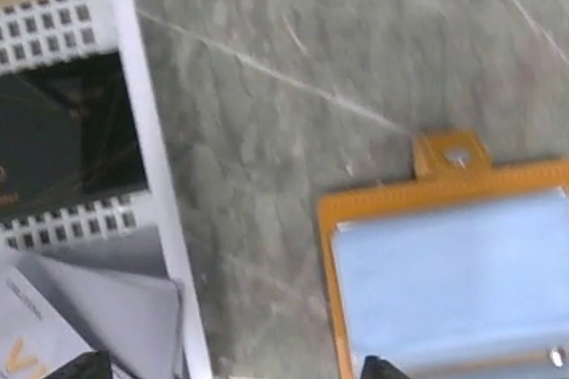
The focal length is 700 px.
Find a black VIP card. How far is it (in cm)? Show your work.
Pixel: (36, 132)
Opposite edges: (22, 73), (52, 209)
Span in the image = sqrt((52 - 22)^2 + (209 - 73)^2) = 139 px
Actual span ≈ 5.5 cm
Depth = focal length * actual span / span in the image = 700 * 5.5 / 139 = 27.7 cm
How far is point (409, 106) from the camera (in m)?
0.284
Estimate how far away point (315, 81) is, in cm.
28.5
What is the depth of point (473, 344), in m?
0.279
